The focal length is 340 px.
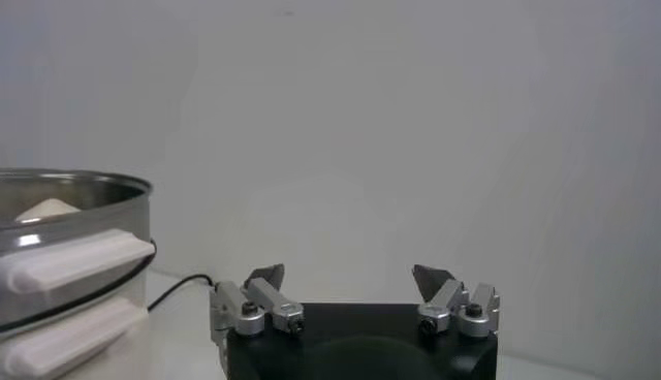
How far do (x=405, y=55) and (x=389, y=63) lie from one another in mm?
23

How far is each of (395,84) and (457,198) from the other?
182 millimetres

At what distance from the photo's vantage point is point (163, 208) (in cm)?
65.1

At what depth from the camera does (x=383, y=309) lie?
0.167m

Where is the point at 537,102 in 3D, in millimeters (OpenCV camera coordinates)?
(255, -114, 426)

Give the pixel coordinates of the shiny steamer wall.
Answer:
[72,212]

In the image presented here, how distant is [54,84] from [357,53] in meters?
0.646

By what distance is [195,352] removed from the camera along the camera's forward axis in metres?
0.441

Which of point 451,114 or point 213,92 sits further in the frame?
point 213,92

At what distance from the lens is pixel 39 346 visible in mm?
226

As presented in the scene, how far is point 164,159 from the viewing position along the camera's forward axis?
634 millimetres

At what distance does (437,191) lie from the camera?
48.2 cm

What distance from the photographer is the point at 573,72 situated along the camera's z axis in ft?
1.344

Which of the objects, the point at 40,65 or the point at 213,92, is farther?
the point at 40,65

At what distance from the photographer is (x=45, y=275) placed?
0.210 meters

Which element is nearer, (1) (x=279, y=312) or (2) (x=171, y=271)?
(1) (x=279, y=312)

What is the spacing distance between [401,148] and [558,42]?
0.225 m

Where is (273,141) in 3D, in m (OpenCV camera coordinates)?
(-0.099, -0.084, 0.556)
